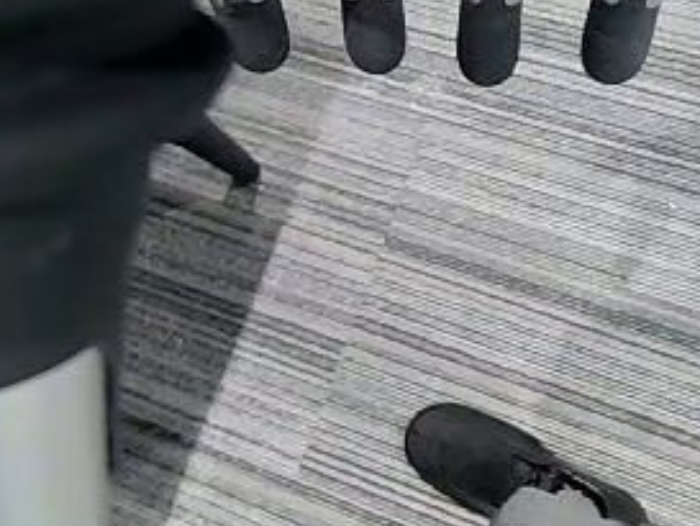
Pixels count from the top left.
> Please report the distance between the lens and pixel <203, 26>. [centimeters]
7.0 cm
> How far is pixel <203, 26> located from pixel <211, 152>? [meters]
0.561 m
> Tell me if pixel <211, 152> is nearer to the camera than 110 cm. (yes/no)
Yes
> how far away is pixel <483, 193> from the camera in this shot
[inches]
24.5 in
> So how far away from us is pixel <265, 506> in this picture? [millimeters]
625 mm
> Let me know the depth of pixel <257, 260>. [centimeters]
66.6 cm
